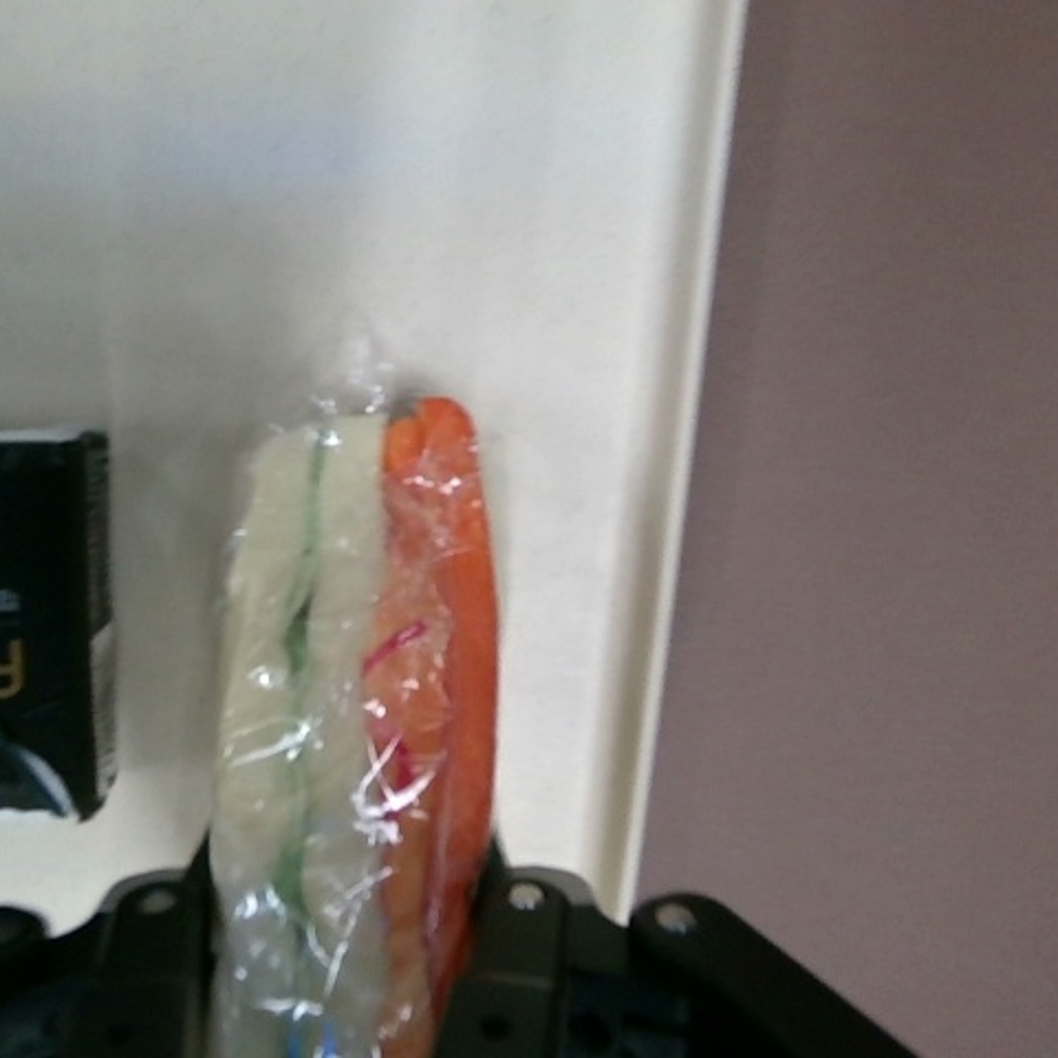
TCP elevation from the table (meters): 0.04
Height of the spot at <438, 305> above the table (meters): 0.00
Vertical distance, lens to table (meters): 0.18
